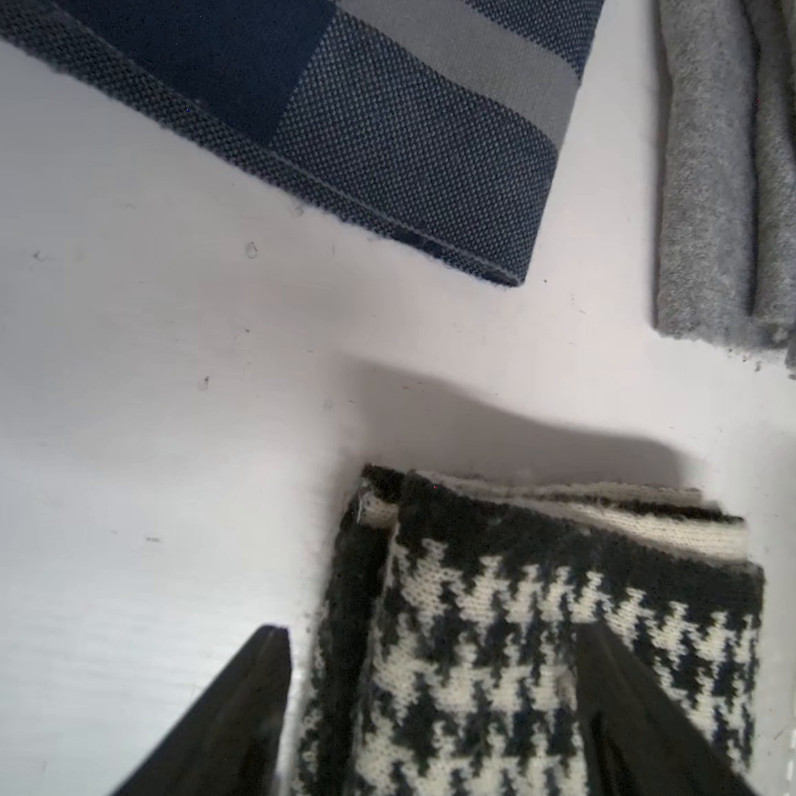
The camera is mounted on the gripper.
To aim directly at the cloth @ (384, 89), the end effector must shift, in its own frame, up.
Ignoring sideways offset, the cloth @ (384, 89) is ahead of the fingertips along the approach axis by 5.4 inches.
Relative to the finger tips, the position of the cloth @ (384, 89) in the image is higher.
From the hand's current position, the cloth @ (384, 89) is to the left.
